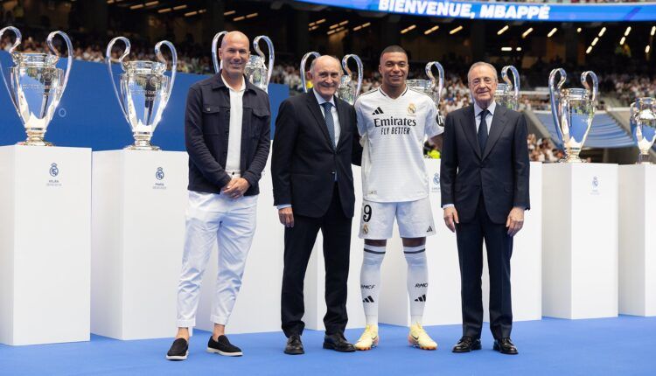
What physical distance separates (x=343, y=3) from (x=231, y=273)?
20.3 metres

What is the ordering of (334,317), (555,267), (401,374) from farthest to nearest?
1. (555,267)
2. (334,317)
3. (401,374)

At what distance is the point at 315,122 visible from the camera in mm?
4562

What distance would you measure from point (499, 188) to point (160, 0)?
955 inches

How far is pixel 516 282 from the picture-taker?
6.18 metres

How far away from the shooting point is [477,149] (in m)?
4.71

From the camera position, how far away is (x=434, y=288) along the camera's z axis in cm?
592

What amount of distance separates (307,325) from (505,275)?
1479 mm

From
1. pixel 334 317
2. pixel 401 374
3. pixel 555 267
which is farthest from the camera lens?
pixel 555 267

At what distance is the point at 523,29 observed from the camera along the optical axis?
110 ft

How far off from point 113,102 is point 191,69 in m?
8.49

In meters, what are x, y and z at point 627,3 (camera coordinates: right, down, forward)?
(9.67, -5.94, 27.47)

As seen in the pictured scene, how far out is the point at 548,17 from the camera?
1094 inches

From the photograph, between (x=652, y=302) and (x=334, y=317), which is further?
(x=652, y=302)

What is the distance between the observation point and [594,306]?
645cm

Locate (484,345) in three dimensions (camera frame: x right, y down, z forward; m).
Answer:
(0.90, 0.91, 4.92)

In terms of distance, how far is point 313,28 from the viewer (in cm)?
3141

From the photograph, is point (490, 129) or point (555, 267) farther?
point (555, 267)

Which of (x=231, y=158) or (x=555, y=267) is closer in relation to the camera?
(x=231, y=158)

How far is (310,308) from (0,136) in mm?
5672

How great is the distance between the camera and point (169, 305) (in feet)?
16.8

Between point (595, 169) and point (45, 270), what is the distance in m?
4.03

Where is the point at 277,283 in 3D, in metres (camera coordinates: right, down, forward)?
(-0.33, 0.62, 5.51)
